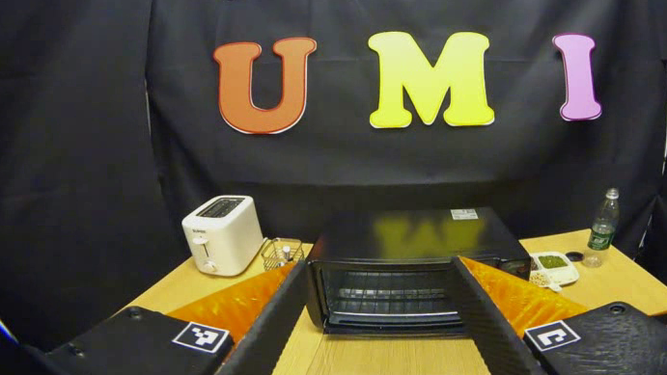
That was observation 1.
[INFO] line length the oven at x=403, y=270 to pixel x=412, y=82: 53.0 cm
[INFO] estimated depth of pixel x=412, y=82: 69.4 cm
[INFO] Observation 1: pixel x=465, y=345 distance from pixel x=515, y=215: 48.5 cm
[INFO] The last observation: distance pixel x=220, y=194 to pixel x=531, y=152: 85.8 cm
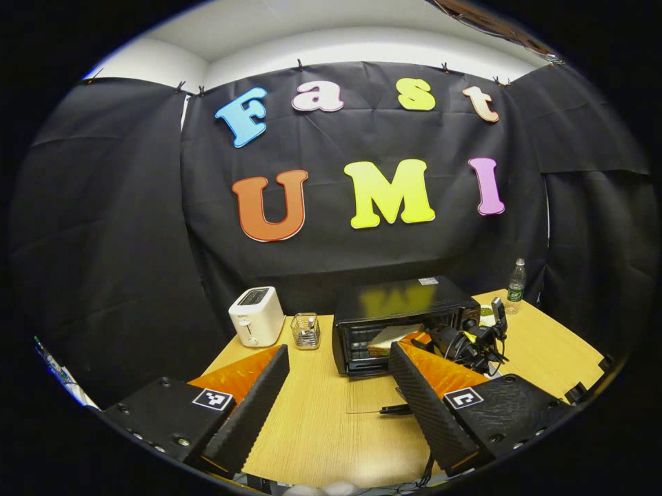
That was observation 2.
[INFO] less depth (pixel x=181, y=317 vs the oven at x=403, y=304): the oven at x=403, y=304
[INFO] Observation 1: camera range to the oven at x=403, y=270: 38.2 cm
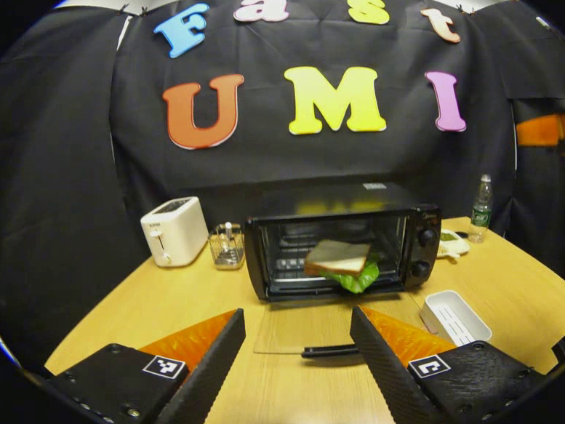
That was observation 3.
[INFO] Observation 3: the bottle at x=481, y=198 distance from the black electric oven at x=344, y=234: 38.8 cm
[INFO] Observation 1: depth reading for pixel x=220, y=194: 84.9 cm
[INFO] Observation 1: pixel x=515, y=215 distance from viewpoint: 73.3 cm
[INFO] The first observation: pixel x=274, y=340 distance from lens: 10.4 cm
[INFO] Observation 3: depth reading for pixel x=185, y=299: 41.2 cm
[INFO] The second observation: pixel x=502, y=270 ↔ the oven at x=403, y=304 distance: 68.4 cm
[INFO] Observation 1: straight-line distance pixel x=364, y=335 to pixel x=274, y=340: 41.0 cm
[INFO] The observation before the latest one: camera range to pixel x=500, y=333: 24.2 cm
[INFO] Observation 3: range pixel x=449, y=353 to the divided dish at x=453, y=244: 54.3 cm
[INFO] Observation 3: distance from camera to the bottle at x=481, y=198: 43.0 cm
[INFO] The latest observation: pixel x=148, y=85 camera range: 63.1 cm
